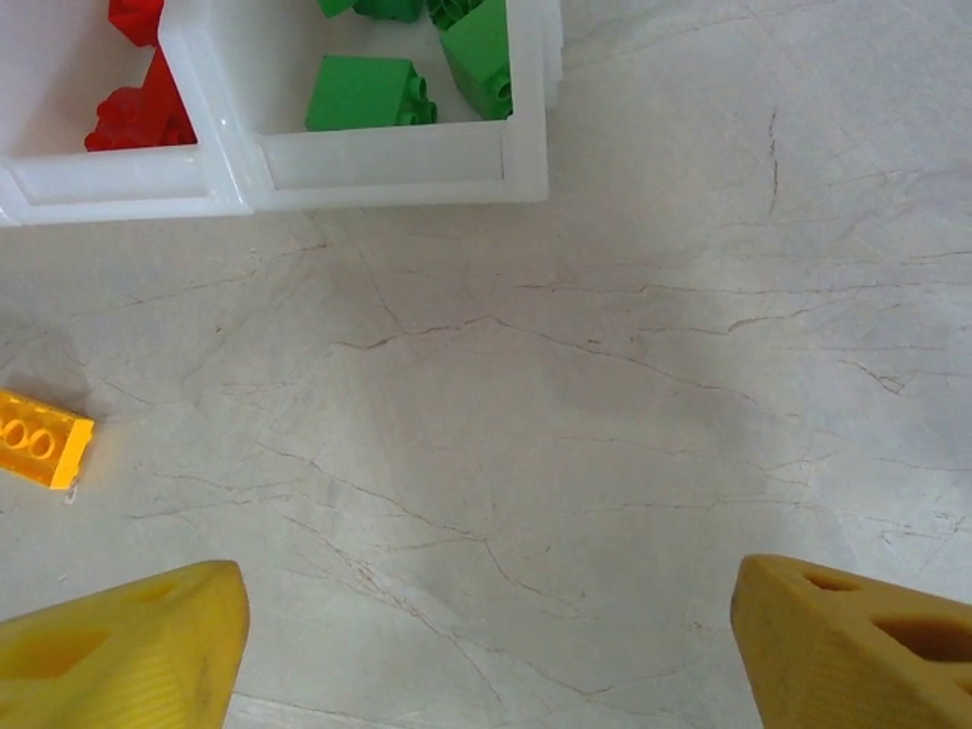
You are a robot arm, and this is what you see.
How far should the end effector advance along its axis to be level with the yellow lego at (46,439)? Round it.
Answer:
Estimated 15 cm.
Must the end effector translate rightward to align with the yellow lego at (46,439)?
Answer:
No.
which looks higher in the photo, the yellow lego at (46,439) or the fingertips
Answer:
In the photo, the yellow lego at (46,439) appears higher than the fingertips.
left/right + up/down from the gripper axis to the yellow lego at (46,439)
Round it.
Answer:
Go 19 cm to the left and 7 cm down.
